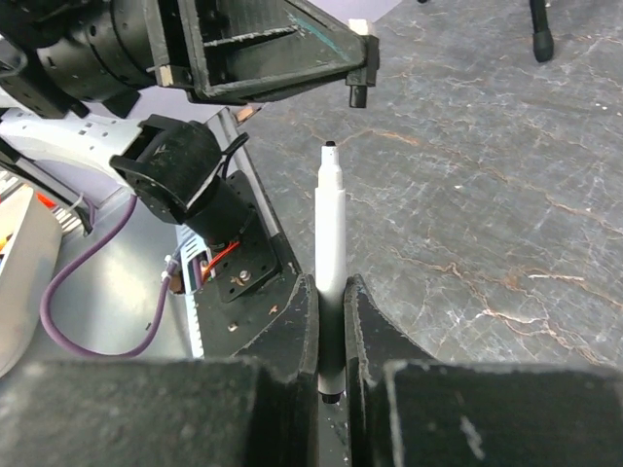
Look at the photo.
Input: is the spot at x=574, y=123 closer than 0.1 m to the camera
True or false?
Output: False
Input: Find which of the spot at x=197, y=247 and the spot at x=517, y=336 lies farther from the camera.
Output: The spot at x=197, y=247
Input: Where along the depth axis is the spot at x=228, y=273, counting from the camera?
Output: 0.442 m
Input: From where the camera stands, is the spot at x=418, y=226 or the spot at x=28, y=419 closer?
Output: The spot at x=28, y=419
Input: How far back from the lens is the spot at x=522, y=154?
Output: 0.342 m
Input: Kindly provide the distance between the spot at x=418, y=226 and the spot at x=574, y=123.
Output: 0.154 m
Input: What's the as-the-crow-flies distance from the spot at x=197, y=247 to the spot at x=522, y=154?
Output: 0.369 m
